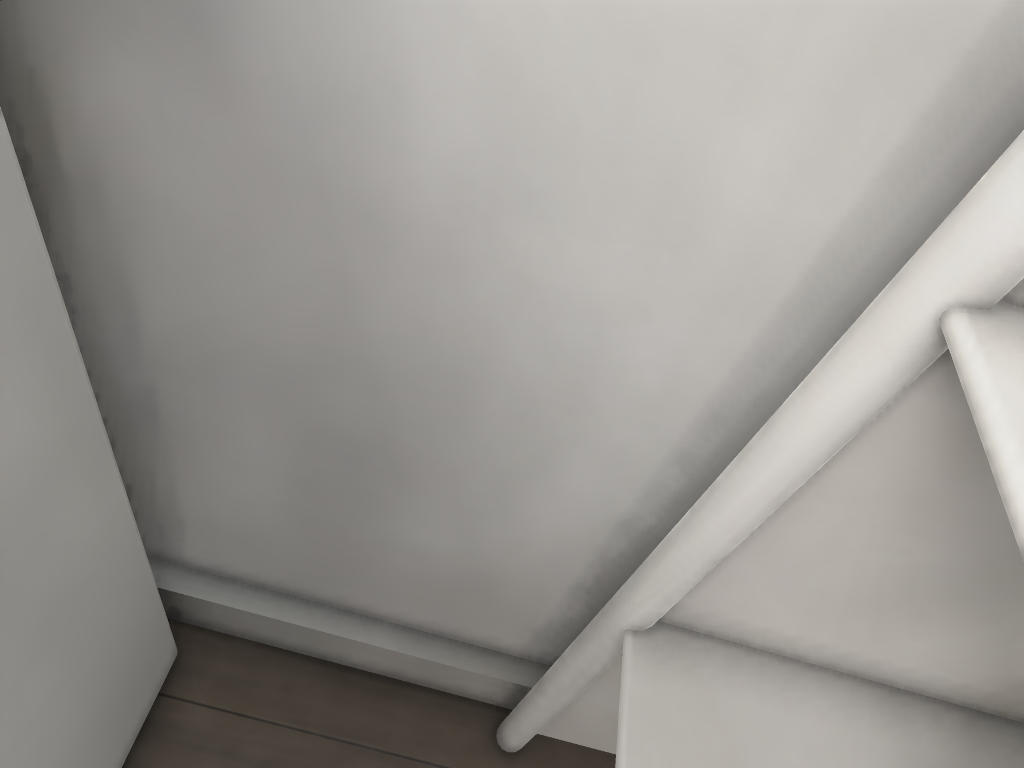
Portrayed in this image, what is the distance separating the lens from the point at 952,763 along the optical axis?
1.743 ft

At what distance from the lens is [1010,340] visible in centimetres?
26.8

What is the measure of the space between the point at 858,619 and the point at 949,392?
23.5cm

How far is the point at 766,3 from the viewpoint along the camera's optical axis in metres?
0.279

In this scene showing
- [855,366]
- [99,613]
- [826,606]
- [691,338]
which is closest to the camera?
[855,366]

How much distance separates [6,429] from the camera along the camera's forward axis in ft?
1.203

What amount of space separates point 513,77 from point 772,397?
0.250 metres

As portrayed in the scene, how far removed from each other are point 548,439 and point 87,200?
0.328 metres

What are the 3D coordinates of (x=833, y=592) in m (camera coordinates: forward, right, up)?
(0.472, 0.216, -0.140)

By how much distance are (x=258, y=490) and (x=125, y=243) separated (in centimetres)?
27.0

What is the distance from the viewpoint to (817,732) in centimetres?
52.1

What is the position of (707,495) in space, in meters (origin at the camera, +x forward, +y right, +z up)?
(0.426, 0.119, -0.068)

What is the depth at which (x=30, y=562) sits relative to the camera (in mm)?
429

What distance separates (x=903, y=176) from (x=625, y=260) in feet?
0.443

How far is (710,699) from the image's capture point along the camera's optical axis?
516mm

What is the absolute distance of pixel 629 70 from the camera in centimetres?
30.7

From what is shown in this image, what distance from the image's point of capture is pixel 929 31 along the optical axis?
27.7 centimetres

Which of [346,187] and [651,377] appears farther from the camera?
[651,377]

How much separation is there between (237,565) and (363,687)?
21.9cm

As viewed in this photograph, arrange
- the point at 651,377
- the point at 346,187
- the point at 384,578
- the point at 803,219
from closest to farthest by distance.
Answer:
the point at 803,219 → the point at 346,187 → the point at 651,377 → the point at 384,578

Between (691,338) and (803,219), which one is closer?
(803,219)

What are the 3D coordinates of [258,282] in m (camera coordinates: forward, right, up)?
(0.441, -0.159, 0.064)
